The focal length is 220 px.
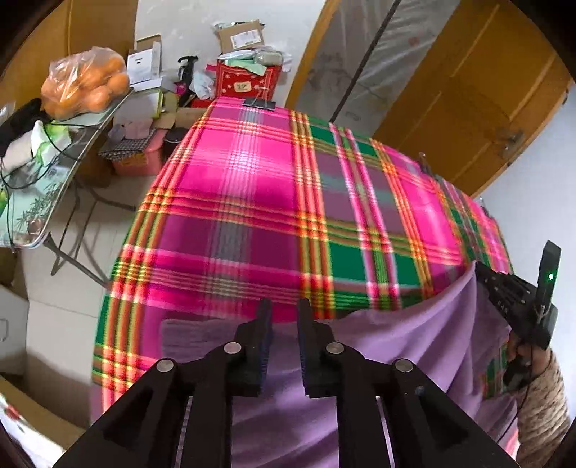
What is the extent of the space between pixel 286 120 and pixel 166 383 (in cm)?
32.9

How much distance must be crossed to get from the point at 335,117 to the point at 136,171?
1.455m

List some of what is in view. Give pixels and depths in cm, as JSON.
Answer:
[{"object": "plaid-covered desk", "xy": [270, 215], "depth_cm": 19.8}]

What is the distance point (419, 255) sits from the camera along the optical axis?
0.233m

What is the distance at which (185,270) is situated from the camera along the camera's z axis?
15.3 centimetres

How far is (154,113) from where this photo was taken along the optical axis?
79.4cm

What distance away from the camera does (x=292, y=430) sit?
0.343 feet

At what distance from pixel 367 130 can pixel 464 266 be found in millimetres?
1746

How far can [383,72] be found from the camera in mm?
1108

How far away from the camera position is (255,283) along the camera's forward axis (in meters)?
0.165

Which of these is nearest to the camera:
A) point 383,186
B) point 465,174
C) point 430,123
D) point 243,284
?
point 243,284

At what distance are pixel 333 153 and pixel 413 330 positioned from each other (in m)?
0.235

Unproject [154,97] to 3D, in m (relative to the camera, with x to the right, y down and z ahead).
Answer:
(-0.640, -0.723, 0.746)

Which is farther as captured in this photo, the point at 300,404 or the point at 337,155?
the point at 337,155

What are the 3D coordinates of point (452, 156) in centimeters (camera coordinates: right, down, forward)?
(86.6, -47.5, 84.5)

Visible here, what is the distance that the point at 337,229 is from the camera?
21.3 cm

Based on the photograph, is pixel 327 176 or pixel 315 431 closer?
pixel 315 431

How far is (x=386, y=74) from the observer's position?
1.123m
